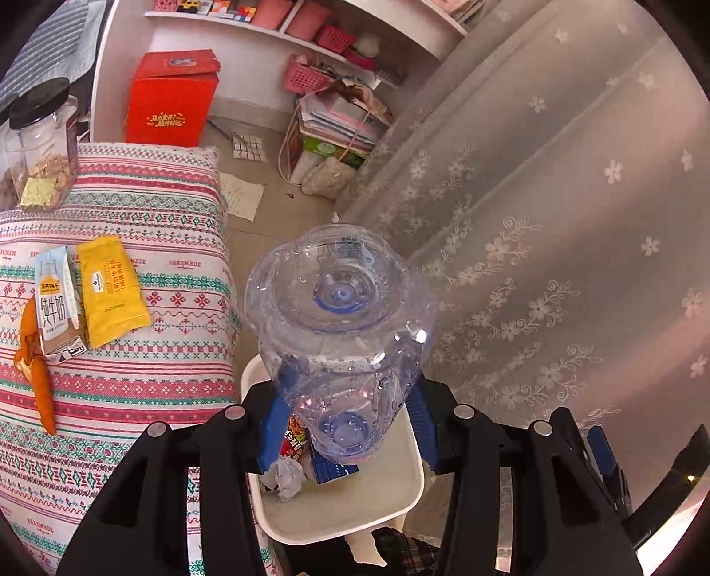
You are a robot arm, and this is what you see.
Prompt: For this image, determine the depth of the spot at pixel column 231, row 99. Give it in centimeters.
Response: Roughly 82.8 cm.

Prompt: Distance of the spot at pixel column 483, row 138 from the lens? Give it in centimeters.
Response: The camera is 43.6 cm from the spot at pixel column 483, row 138.

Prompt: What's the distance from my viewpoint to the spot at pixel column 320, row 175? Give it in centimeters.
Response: I'd estimate 81.6 cm.

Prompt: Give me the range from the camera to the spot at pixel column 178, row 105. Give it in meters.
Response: 0.505 m or so.

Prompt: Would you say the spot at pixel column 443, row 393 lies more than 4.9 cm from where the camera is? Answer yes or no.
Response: yes

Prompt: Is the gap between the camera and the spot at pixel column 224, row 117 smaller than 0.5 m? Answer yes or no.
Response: no

